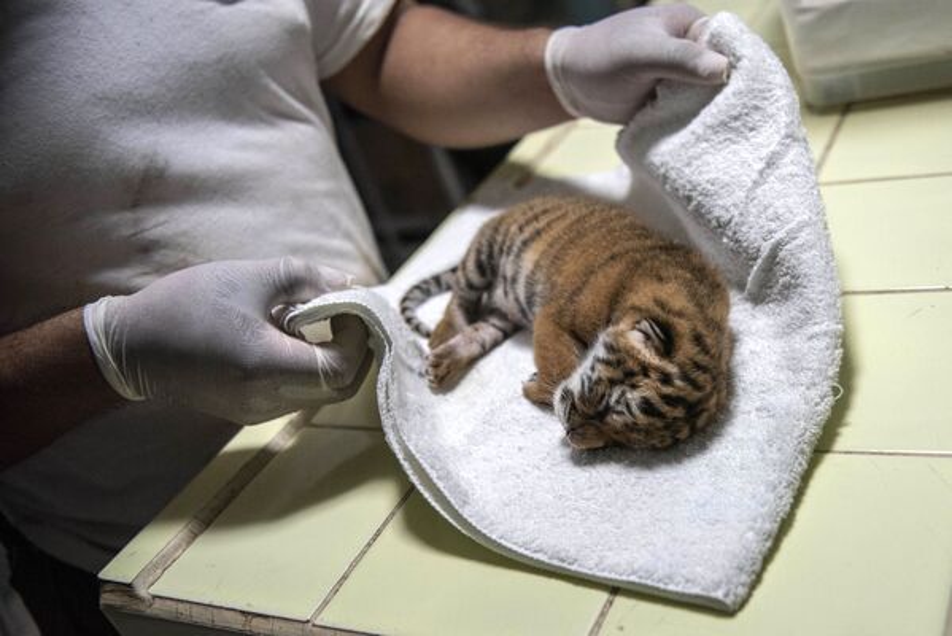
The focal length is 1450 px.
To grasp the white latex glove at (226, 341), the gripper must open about 4.1 in.
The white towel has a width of 13.6 in.
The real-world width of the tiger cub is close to 5.6 in.
